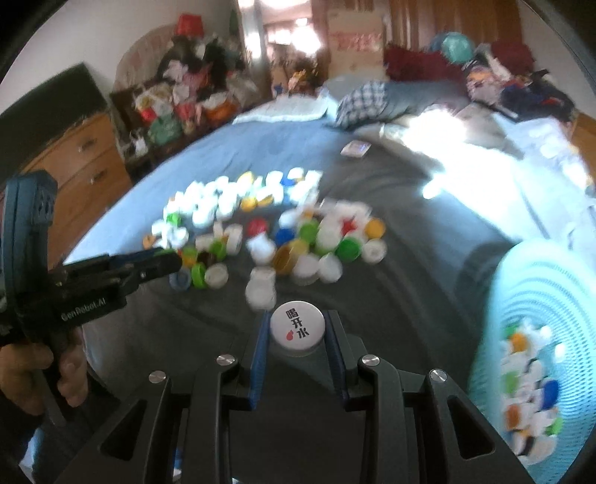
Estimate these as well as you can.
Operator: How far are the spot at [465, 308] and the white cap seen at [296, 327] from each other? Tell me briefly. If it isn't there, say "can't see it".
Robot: It comes to 26 cm.
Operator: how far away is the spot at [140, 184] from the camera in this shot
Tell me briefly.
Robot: It's about 55 cm away.
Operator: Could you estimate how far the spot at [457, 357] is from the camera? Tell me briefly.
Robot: Looks like 19 cm.
